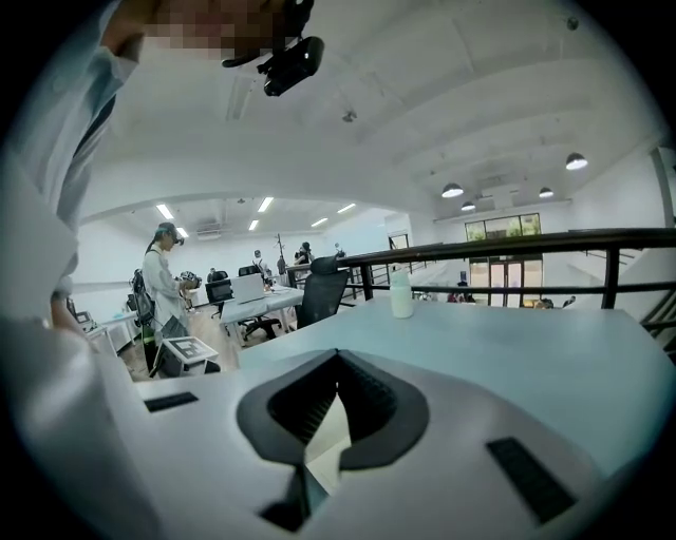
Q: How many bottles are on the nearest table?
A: There is one bottle on the nearest table.
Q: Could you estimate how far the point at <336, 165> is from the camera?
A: ~2.86m
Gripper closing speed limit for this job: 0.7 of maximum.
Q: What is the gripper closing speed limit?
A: The gripper closing speed limit is 0.7 of maximum.
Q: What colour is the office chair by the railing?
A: The office chair is black.
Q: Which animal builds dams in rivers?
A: a beaver
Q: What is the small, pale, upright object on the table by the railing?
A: a bottle
